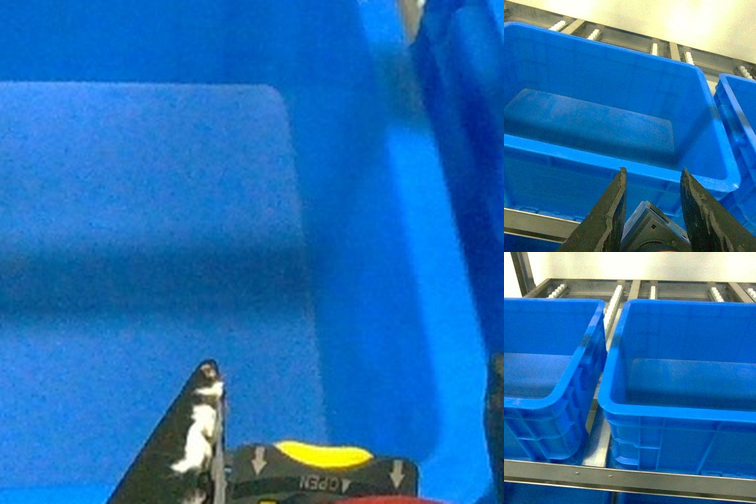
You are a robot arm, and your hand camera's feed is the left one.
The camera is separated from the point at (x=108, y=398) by four hundred millimetres.
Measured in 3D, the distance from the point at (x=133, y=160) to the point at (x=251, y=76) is eighty-nine millimetres.
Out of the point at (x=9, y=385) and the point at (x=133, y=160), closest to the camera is the point at (x=9, y=385).
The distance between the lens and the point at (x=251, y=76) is five hundred four millimetres.
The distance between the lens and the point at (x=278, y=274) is four hundred forty-three millimetres.
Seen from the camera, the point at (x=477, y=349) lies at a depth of two hundred thirty-eight millimetres.
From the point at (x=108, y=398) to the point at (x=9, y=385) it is forty-six millimetres.
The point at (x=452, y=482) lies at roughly two hundred thirteen millimetres from the camera.
